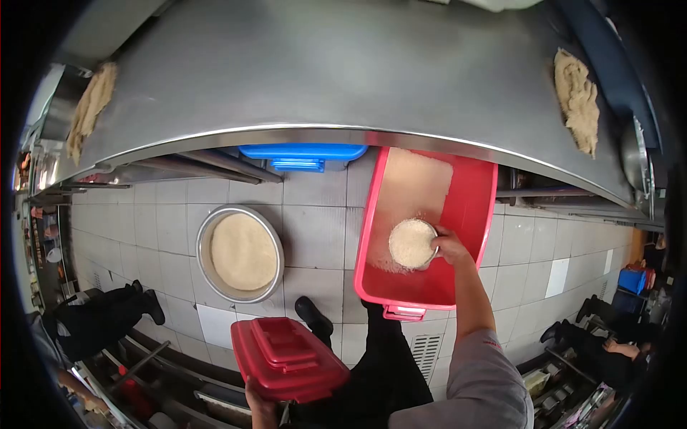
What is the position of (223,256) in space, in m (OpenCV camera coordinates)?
(-0.623, 0.187, 0.972)

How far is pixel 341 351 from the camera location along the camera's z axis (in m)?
1.083

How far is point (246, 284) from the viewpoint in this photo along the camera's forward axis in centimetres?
102.6

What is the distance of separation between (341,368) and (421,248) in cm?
42.8

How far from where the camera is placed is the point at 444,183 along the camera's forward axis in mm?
714

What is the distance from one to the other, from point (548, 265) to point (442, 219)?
1135 millimetres

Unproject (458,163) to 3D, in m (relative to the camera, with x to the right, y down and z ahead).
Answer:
(0.371, -0.189, 0.650)

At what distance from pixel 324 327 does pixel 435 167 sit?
2.918ft

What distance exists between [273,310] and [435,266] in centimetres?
86.4

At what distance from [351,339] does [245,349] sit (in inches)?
26.59

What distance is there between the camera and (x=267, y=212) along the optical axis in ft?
3.413

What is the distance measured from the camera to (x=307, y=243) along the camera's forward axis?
1.058 metres

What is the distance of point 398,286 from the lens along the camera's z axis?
0.702 metres

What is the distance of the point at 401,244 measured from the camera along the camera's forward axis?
1.730 ft

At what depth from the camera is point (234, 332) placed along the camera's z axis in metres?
0.680

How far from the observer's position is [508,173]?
0.844 meters

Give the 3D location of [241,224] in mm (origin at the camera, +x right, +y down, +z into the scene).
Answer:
(-515, 20, 980)
